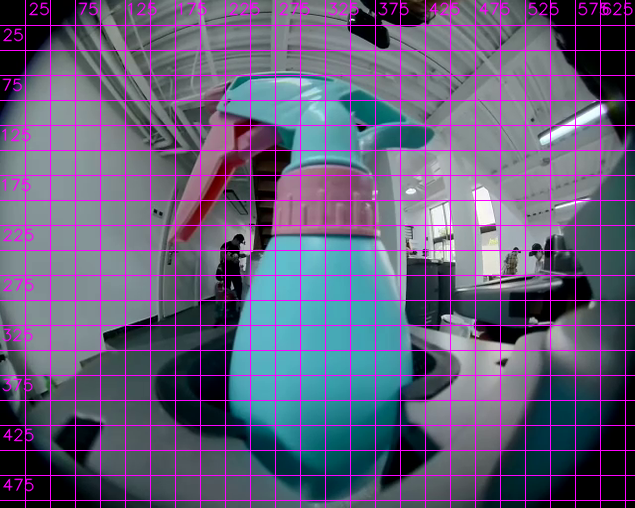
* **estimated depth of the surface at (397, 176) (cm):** 122
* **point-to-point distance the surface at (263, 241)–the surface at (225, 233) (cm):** 175
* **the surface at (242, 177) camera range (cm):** 229
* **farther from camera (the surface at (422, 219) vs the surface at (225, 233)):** surface at (422, 219)
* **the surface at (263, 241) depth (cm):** 264
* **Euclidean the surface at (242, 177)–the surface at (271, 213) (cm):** 90
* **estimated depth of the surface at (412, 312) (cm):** 122
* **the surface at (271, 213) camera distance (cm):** 231
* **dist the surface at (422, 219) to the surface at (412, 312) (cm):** 597
